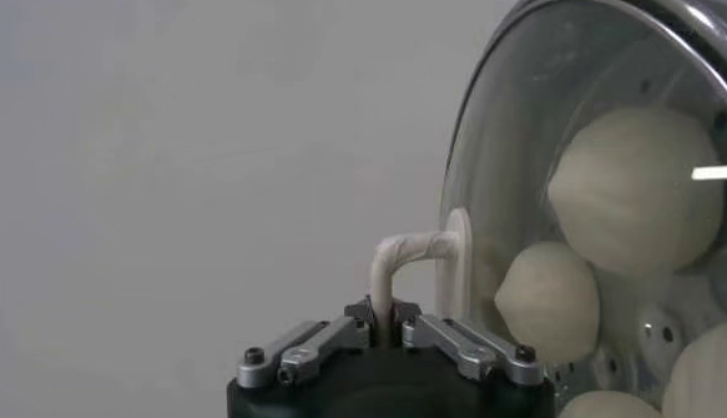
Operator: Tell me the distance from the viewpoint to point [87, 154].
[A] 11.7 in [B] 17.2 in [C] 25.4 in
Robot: [B]
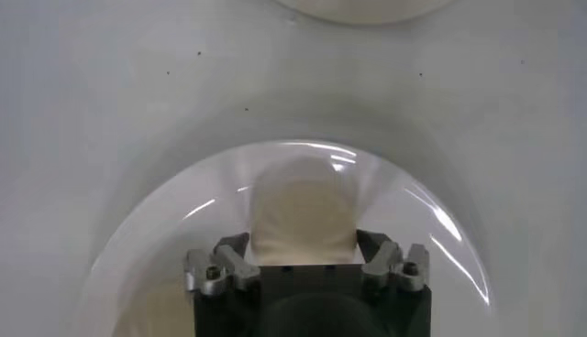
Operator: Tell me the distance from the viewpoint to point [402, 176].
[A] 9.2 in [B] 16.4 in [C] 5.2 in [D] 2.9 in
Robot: [A]
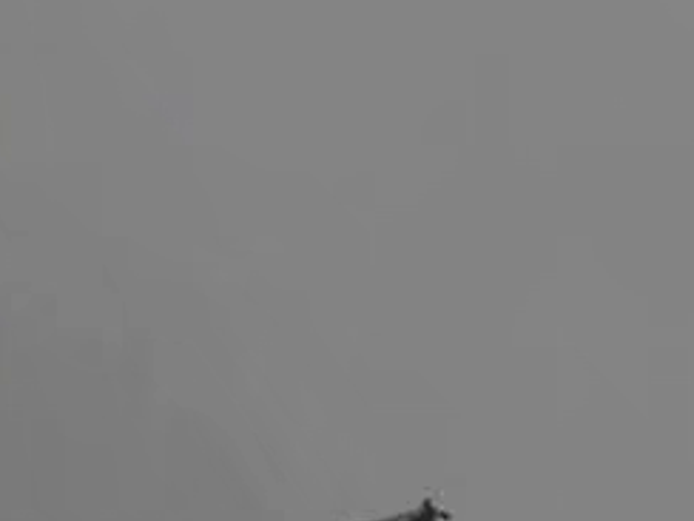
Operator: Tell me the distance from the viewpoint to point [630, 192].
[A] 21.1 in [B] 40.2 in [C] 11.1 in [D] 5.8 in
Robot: [A]
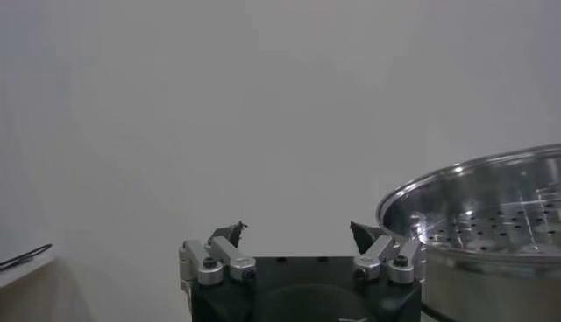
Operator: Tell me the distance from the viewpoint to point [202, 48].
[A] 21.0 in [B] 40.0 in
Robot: [A]
